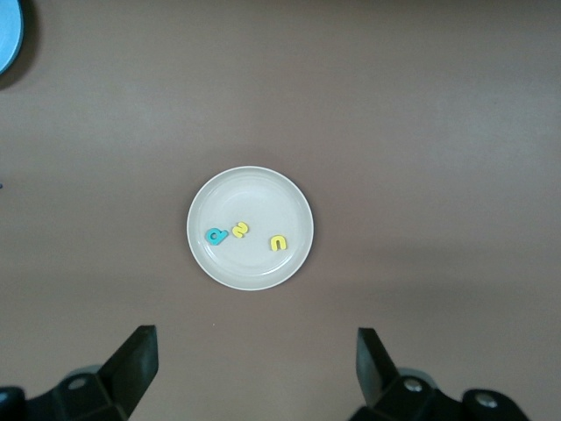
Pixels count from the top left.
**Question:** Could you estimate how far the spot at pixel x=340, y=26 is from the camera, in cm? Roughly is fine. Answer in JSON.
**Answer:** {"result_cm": 52}

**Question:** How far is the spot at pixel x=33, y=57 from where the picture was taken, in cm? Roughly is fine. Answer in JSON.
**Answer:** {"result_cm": 52}

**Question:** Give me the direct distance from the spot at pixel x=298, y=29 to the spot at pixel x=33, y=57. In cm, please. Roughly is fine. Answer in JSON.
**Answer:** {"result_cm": 41}

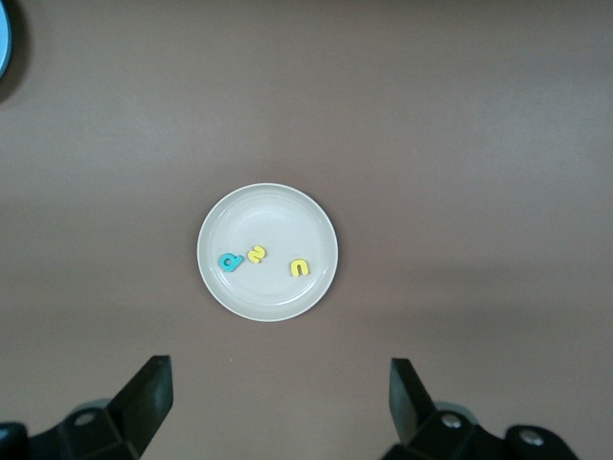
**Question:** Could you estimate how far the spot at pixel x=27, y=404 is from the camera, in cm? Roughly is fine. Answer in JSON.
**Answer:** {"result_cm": 58}

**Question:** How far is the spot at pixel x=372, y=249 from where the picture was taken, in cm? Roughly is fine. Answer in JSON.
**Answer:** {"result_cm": 54}

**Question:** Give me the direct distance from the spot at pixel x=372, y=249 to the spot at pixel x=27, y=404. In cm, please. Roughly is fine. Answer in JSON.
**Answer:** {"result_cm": 59}

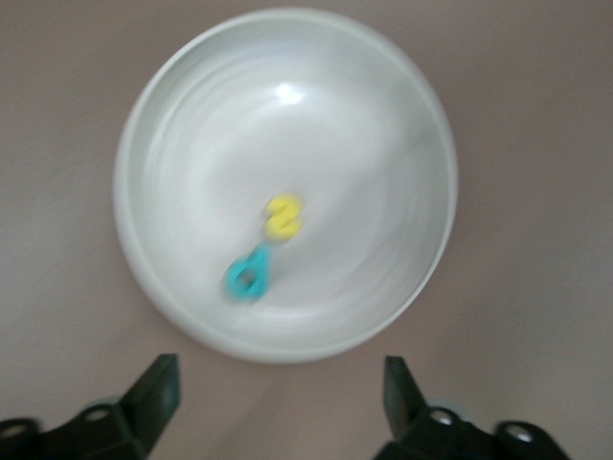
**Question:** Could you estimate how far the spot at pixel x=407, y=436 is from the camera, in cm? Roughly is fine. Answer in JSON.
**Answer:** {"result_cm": 10}

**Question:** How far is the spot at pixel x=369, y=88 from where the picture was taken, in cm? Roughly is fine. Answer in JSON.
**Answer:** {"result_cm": 23}

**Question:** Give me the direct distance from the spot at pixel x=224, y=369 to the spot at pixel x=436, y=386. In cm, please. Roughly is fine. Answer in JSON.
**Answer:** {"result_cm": 16}

